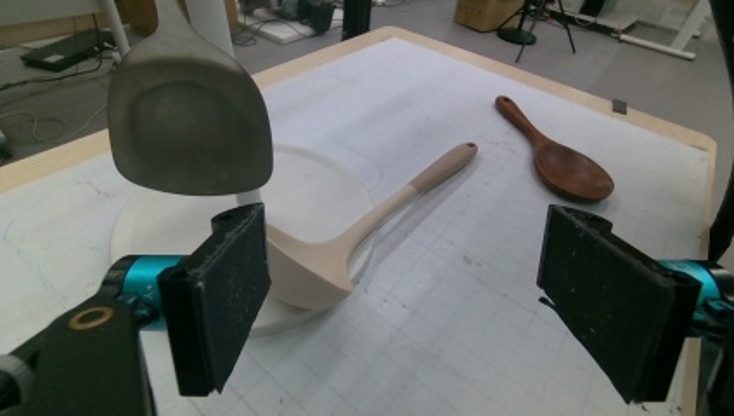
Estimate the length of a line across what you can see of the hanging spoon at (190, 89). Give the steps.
True size ≈ 8.5 cm
Edges: (190, 25), (190, 195)
Size in pixels = 195 - 25 = 170 px
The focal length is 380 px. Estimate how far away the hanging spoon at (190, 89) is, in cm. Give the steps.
Distance = focal length * true size / size in pixels = 380 * 8.5 / 170 = 19.0 cm
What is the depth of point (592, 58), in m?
2.479
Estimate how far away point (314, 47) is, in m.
2.146
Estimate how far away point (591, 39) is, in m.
2.773
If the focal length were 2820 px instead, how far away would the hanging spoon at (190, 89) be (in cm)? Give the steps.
Distance = focal length * true size / size in pixels = 2820 * 8.5 / 170 = 141.0 cm
